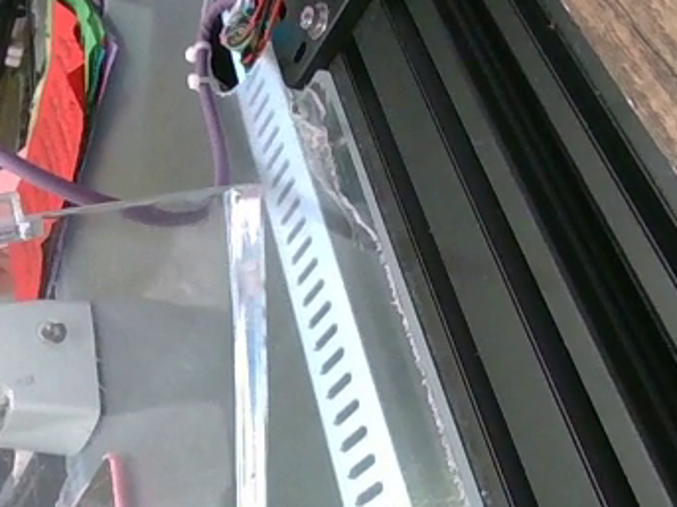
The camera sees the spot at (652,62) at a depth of 0.207 meters.
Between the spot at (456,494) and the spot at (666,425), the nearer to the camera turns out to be the spot at (666,425).
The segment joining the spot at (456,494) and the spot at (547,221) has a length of 0.089 meters.
